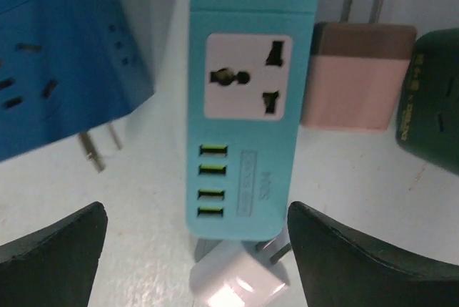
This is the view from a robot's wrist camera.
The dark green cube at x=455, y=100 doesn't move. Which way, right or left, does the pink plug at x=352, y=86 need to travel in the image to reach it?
right
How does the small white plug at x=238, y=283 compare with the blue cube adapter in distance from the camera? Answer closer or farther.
farther
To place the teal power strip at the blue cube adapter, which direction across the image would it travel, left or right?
left
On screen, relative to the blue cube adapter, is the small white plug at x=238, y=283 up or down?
down
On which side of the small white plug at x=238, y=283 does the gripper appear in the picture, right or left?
left
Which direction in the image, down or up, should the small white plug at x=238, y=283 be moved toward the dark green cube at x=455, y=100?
up
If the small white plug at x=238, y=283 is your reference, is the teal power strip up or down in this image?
up
